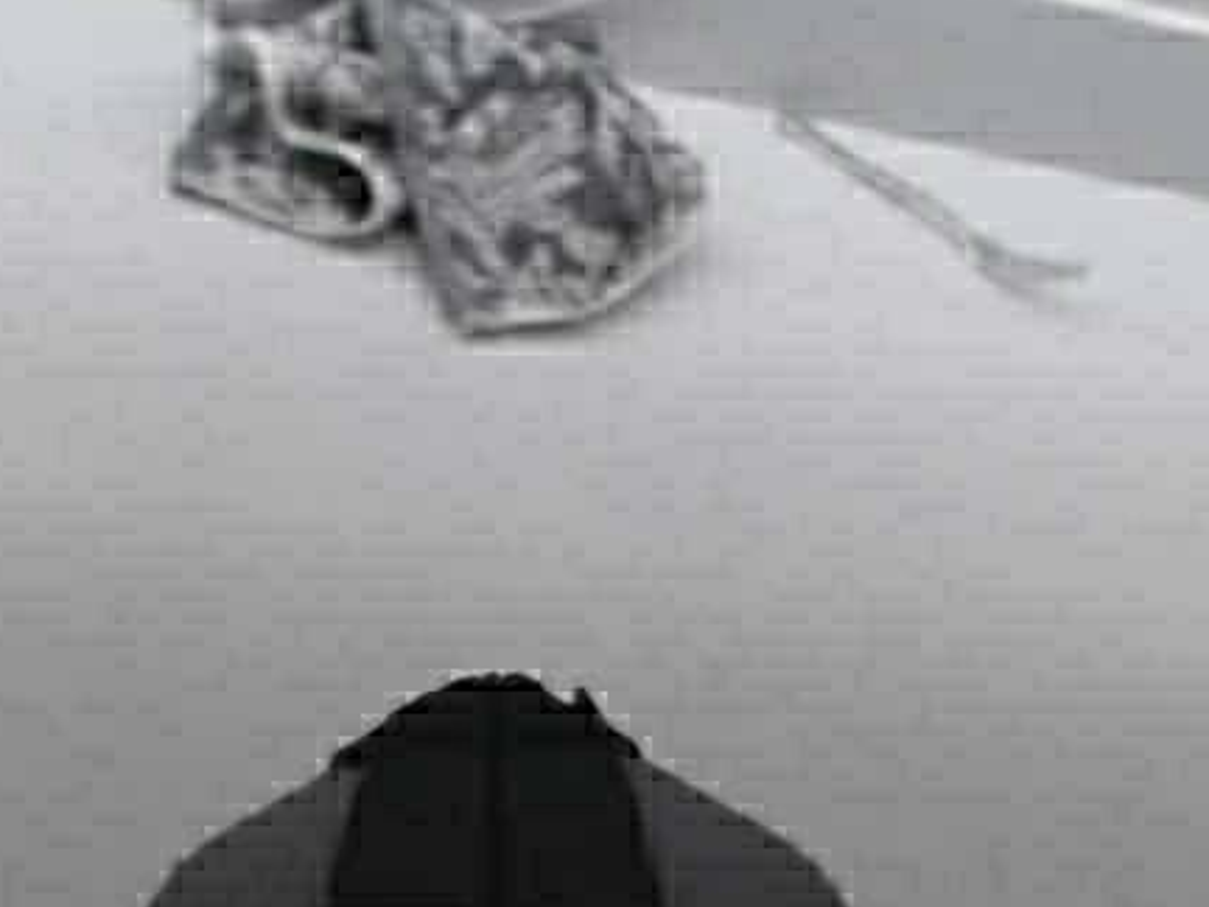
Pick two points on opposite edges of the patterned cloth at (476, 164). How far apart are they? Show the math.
Actual size ~ 20.9 cm
Opposite edges: (202, 99), (692, 216)
Apparent size = sqrt((692 - 202)**2 + (216 - 99)**2) = 504 px
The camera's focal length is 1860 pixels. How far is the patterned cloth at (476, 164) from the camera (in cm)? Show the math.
Distance = focal length * actual size / apparent size = 1860 * 20.9 / 504 = 77.1 cm
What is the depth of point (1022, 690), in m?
0.711
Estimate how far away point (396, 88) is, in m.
0.764
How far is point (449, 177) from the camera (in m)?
0.768
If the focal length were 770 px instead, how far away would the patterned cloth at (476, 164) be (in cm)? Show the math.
Distance = focal length * actual size / apparent size = 770 * 20.9 / 504 = 31.9 cm
